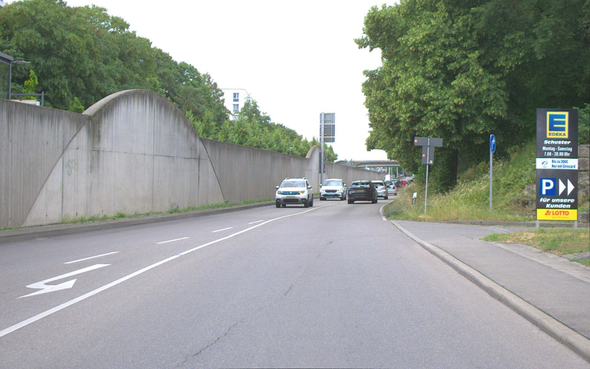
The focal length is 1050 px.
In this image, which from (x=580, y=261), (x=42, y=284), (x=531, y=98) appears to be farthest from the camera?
(x=531, y=98)

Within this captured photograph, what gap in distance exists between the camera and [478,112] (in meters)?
41.2

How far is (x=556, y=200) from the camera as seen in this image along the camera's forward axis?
2548 centimetres

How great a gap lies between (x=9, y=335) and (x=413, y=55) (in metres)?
37.7

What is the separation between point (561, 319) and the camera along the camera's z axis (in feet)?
34.6

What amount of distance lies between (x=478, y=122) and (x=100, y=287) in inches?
1151

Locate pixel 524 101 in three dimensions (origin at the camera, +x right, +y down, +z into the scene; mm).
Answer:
(9693, -3277, 44033)

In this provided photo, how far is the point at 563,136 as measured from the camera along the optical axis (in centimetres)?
2559

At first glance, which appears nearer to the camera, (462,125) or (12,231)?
(12,231)

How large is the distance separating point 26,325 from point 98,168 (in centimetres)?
2260

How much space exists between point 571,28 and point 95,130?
1881 centimetres

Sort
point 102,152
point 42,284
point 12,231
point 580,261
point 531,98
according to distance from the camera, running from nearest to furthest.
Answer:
point 42,284 → point 580,261 → point 12,231 → point 102,152 → point 531,98

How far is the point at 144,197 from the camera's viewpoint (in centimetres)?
3806

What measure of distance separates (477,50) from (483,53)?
5.19 feet

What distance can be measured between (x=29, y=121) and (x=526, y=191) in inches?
740

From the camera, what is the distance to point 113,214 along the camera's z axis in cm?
3432

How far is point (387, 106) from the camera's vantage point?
4432 centimetres

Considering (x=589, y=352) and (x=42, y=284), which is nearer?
(x=589, y=352)

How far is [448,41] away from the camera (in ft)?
141

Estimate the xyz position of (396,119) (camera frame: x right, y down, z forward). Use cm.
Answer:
(430, -255, 4381)

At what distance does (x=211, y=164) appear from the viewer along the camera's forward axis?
162 feet

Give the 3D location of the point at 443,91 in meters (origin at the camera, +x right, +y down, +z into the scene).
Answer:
(5.97, -3.49, 41.63)

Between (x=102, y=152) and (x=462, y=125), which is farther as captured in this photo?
(x=462, y=125)
